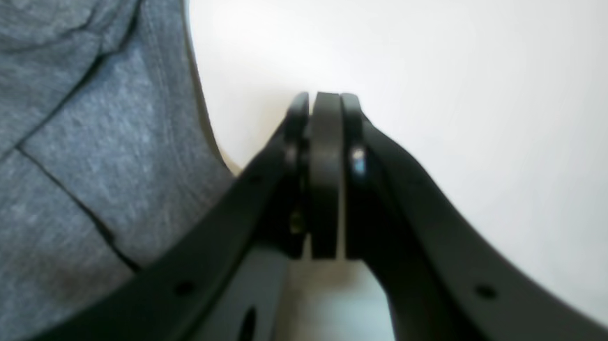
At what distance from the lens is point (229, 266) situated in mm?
64

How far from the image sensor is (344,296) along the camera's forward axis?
0.176 m

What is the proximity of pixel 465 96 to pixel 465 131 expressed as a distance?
0.016m

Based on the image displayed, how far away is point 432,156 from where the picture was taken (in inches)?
6.89

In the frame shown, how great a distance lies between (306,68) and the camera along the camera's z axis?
16.6 cm

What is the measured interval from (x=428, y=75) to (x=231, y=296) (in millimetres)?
143

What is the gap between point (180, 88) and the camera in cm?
15.8

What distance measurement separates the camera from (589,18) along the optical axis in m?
0.176

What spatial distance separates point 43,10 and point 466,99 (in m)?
0.178

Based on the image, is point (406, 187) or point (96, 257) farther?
point (96, 257)

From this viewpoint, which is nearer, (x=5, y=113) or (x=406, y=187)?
(x=406, y=187)

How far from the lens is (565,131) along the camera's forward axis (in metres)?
0.180

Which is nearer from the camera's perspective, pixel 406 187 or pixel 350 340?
pixel 406 187

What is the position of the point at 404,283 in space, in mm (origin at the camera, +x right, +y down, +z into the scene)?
(20, 23, 76)

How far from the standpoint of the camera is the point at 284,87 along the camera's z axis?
6.53 inches

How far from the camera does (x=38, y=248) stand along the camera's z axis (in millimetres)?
157

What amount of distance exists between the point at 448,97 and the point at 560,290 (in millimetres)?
116

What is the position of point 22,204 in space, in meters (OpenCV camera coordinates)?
(-0.108, 0.013, 0.157)

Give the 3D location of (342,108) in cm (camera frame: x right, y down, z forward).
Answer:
(1.1, -1.7, 10.5)

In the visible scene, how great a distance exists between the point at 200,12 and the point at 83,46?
4.6 centimetres

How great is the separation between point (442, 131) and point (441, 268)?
0.126 meters
